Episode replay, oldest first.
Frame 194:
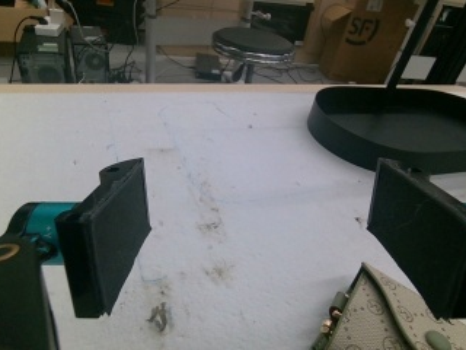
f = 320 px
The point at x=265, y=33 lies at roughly 130.6 cm from the camera.
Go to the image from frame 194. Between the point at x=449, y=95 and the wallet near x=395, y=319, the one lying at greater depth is the point at x=449, y=95.
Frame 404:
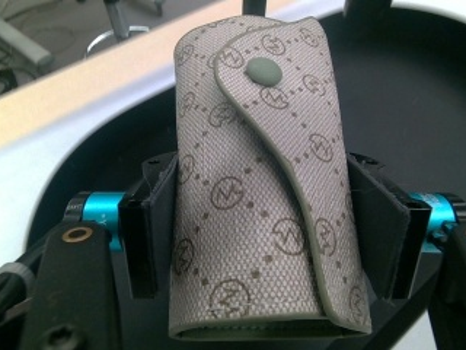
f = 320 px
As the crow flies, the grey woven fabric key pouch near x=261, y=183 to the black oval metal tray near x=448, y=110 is 18.9 cm.
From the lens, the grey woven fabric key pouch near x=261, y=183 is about 8.6 cm away.
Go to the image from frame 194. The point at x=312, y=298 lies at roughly 19.0 cm from the camera.
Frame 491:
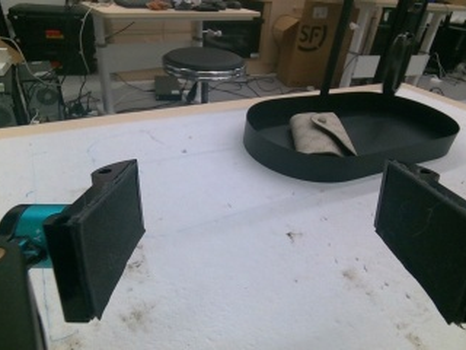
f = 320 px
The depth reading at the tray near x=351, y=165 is 31.4 cm.
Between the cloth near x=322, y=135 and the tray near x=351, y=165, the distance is 5.0 cm.
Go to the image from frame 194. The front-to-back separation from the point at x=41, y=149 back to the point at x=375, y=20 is 222.9 cm.
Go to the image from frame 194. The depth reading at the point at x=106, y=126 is 31.3 cm.
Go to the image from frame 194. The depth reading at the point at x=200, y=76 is 223.9 cm.
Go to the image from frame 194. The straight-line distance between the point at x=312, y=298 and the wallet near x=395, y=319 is 5.0 cm.
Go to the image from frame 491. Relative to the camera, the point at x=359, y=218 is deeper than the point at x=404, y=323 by 8.3 cm.
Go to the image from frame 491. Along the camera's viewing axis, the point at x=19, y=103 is 134.0 cm out.
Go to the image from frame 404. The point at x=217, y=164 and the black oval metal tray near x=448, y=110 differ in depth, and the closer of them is the point at x=217, y=164.
